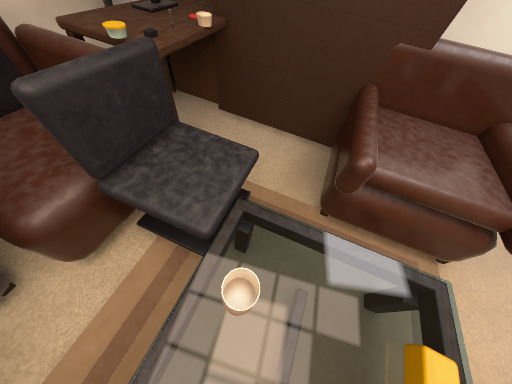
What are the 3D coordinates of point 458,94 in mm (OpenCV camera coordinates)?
(1336, -643, 1233)

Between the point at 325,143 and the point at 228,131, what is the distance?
0.985 metres

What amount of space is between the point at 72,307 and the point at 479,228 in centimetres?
223.5

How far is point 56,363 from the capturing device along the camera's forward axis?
83.3 cm

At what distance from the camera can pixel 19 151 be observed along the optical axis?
36.03 inches

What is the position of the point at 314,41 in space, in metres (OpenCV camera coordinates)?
(0.414, -1.065, 1.323)

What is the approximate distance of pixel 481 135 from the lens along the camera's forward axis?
1326 millimetres

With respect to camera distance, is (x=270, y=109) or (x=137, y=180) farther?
(x=270, y=109)

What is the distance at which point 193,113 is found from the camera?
2006 mm

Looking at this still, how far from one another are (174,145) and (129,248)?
696 mm

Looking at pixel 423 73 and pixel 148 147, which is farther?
pixel 423 73

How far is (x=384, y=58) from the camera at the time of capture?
124.9cm

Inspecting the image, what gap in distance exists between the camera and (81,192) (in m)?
0.875

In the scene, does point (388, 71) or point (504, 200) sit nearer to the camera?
point (504, 200)

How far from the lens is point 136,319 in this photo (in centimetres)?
93.2

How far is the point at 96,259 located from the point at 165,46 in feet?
4.172

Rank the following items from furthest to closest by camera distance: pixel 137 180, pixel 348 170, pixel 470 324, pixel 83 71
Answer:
pixel 470 324 → pixel 348 170 → pixel 137 180 → pixel 83 71

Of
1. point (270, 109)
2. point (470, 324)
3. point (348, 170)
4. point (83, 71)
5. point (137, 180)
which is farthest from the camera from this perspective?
point (270, 109)

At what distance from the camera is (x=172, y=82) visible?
2.104 m

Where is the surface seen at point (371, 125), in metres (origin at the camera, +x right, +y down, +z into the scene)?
(0.645, -0.371, 1.044)

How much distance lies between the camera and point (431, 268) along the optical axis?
126.3 centimetres

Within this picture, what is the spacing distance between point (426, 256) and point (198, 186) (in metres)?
1.602

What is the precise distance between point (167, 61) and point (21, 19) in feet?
3.263
